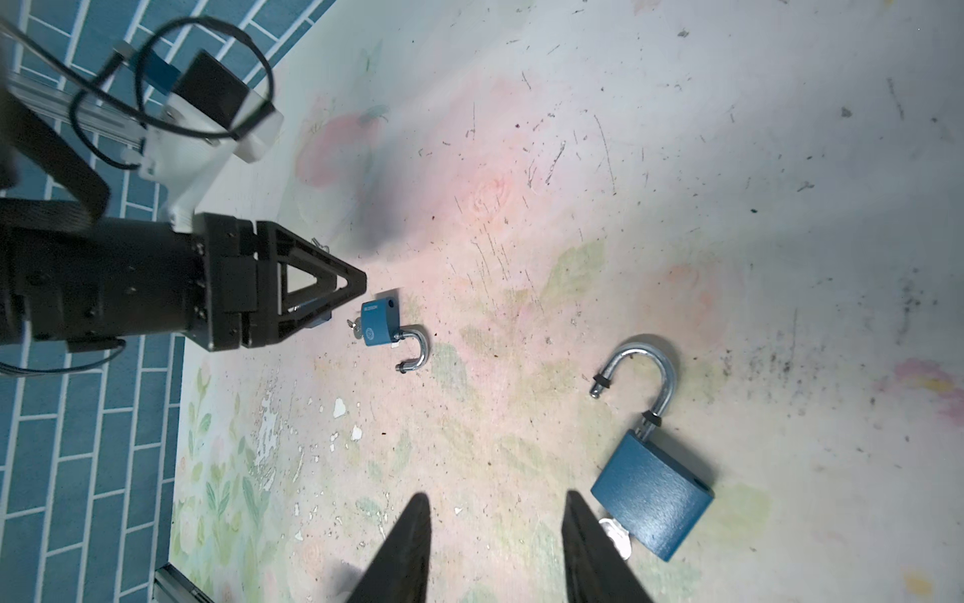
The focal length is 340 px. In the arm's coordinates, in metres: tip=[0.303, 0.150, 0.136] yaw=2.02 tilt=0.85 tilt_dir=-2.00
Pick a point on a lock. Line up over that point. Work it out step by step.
Lock: at (650, 493)
Where the gripper would land: (614, 438)
Error right in the picture ≈ 0.020 m
Error up in the picture ≈ -0.020 m
Picture right, in the arm's axes = (cos(yaw), sin(yaw)) = (cos(2.02), sin(2.02)) = (-0.434, 0.901)
Picture up, in the arm's axes = (-sin(yaw), cos(yaw)) = (-0.901, -0.434)
Move = error right · picture right + error up · picture up = 0.020 · (-0.434, 0.901) + (-0.020) · (-0.901, -0.434) = (0.009, 0.027) m
Goal = tip + move = (0.303, 0.150) + (0.009, 0.027) = (0.312, 0.177) m
Length of the move = √(0.009² + 0.027²) = 0.028 m
Lined up already (within 0.02 m)? 0.028 ≥ 0.02, so no
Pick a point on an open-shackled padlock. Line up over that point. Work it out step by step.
Open-shackled padlock: at (376, 327)
Where the gripper would land: (614, 438)
Error right in the picture ≈ -0.180 m
Error up in the picture ≈ 0.069 m
Picture right, in the arm's axes = (cos(yaw), sin(yaw)) = (cos(2.02), sin(2.02)) = (-0.434, 0.901)
Picture up, in the arm's axes = (-sin(yaw), cos(yaw)) = (-0.901, -0.434)
Move = error right · picture right + error up · picture up = -0.180 · (-0.434, 0.901) + 0.069 · (-0.901, -0.434) = (0.016, -0.192) m
Goal = tip + move = (0.303, 0.150) + (0.016, -0.192) = (0.319, -0.042) m
Length of the move = √(0.016² + (-0.192)²) = 0.193 m
Lined up already (within 0.02 m)? 0.193 ≥ 0.02, so no
